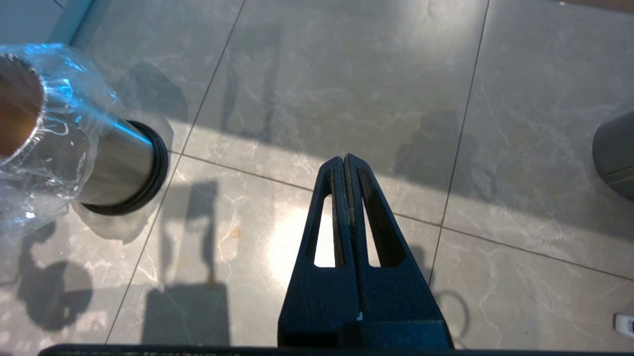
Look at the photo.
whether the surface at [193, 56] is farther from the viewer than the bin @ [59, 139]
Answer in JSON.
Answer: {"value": true}
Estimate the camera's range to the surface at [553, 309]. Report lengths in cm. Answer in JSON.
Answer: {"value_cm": 58.2}
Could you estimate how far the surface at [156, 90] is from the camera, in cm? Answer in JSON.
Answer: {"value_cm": 75.4}
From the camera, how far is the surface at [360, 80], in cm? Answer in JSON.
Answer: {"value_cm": 72.0}
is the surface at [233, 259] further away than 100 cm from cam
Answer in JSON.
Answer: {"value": false}
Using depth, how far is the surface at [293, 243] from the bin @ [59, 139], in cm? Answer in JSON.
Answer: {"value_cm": 42.5}
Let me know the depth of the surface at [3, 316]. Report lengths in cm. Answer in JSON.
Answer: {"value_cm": 67.4}
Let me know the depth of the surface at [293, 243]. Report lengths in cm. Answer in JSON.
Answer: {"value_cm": 65.3}
